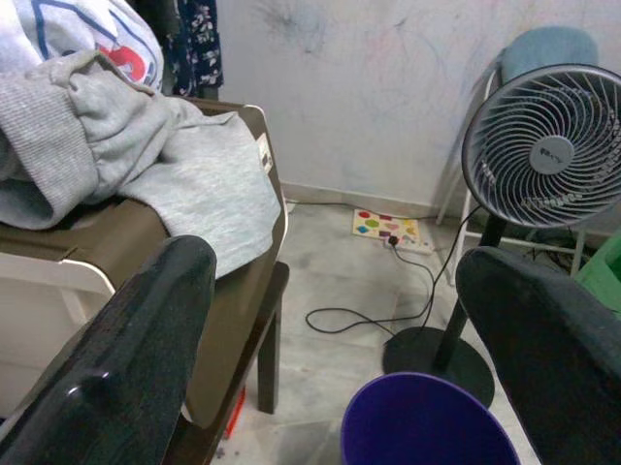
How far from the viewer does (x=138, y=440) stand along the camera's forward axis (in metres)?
0.06

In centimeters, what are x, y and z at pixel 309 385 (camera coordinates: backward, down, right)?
(-103.5, 40.1, -0.9)

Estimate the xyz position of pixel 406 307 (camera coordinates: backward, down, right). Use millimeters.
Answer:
(-1295, 248, 304)

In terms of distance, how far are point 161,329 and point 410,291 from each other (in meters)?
1.35

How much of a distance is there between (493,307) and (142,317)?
0.07 meters

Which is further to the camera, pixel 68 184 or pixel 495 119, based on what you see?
pixel 495 119

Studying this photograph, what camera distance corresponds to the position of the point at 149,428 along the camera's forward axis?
0.07 m

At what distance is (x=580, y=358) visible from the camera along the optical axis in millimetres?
62

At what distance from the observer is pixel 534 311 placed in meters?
0.07

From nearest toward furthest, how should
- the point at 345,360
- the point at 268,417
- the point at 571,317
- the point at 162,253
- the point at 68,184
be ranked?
the point at 571,317
the point at 162,253
the point at 68,184
the point at 268,417
the point at 345,360

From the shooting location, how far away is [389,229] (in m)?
1.64

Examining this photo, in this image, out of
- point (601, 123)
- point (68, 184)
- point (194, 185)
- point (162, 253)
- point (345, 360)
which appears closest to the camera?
point (162, 253)

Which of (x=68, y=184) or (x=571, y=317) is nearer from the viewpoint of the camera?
(x=571, y=317)

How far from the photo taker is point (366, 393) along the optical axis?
0.69 metres

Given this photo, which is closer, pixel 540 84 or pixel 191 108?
pixel 191 108

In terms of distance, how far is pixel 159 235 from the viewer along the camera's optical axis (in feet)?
0.96

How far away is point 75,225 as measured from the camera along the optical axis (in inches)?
10.81

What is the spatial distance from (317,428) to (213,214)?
0.79 m

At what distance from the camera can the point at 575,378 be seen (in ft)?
0.20

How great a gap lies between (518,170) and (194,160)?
549mm

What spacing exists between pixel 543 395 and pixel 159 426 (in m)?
0.07

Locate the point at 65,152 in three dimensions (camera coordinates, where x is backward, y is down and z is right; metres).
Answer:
(-0.249, -0.050, -0.155)
